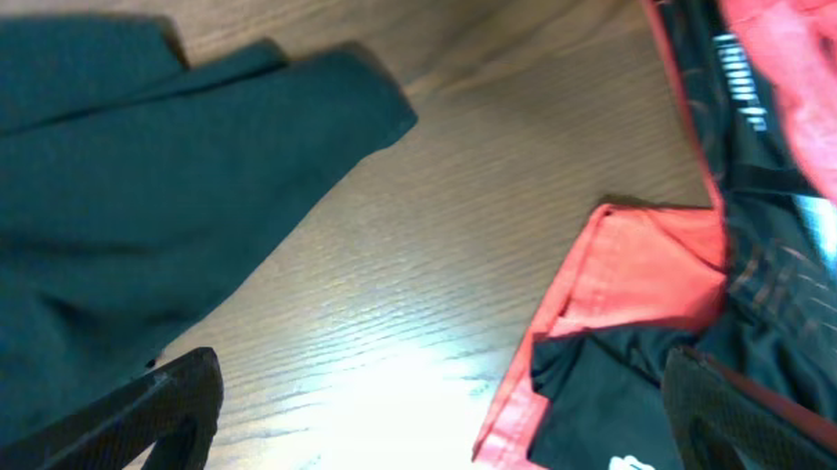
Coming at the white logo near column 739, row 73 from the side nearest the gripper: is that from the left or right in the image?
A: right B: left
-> B
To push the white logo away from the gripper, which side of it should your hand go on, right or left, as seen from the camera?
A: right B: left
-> B
